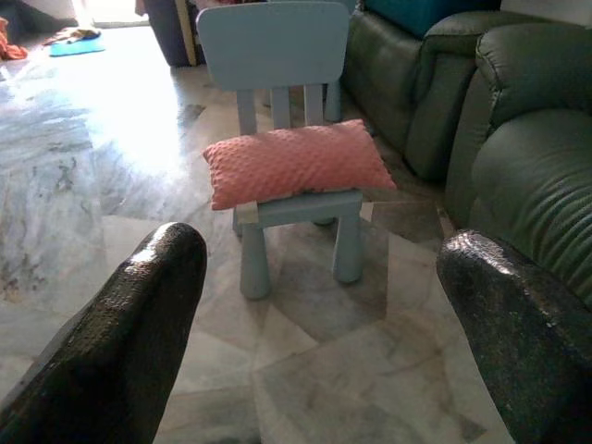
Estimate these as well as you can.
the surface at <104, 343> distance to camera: 2 inches.
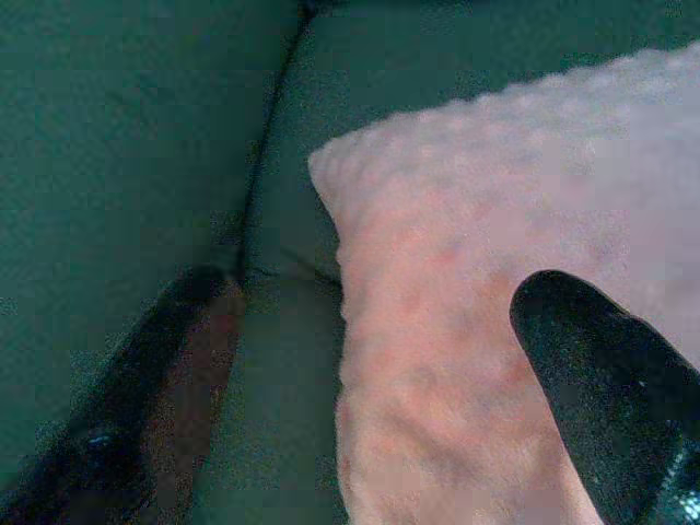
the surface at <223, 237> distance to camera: 10 inches.
